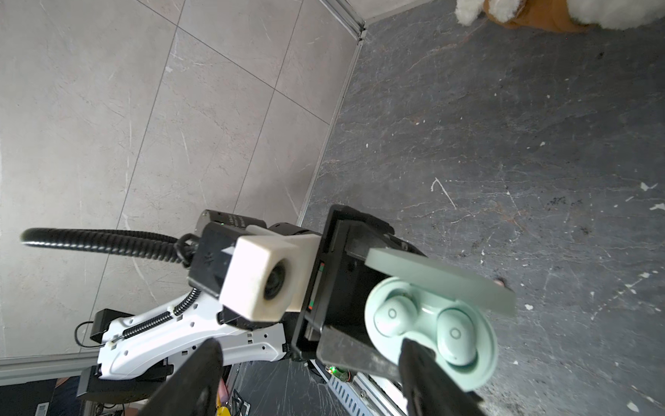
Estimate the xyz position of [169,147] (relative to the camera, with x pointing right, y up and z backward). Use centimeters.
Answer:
(-38.1, 13.3, -56.5)

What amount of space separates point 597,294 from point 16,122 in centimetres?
90.6

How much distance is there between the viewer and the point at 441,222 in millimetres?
478

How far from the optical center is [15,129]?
1.329ft

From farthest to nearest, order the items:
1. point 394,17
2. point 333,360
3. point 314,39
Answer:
1. point 314,39
2. point 394,17
3. point 333,360

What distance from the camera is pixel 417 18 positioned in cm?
62.1

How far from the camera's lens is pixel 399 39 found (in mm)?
643

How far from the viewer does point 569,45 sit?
1.328ft

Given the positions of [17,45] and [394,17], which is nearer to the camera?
[17,45]

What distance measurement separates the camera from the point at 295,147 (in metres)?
0.778

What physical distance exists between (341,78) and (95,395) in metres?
0.861

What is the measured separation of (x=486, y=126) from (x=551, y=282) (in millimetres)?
243

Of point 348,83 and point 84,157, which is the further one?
point 348,83

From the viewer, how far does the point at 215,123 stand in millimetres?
616

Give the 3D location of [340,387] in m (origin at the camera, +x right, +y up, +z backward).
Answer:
(0.015, -0.350, -0.542)

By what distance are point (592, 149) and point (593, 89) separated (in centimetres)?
8.0

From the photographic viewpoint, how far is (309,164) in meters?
0.826

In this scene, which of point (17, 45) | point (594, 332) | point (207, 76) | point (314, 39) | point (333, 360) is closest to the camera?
point (333, 360)

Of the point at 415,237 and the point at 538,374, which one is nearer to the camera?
the point at 538,374

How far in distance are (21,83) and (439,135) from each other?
75.9cm

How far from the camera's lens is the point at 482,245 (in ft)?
1.396

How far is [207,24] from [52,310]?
674mm

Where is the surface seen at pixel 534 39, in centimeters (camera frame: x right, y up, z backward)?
(32.2, 25.4, -43.9)
